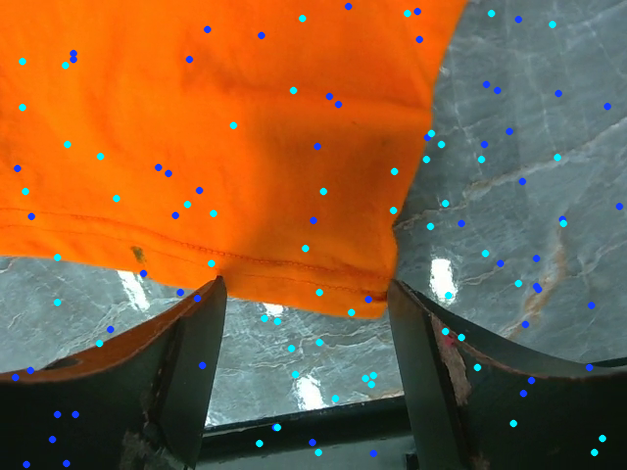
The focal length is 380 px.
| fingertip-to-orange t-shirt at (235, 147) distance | 0.059 m |
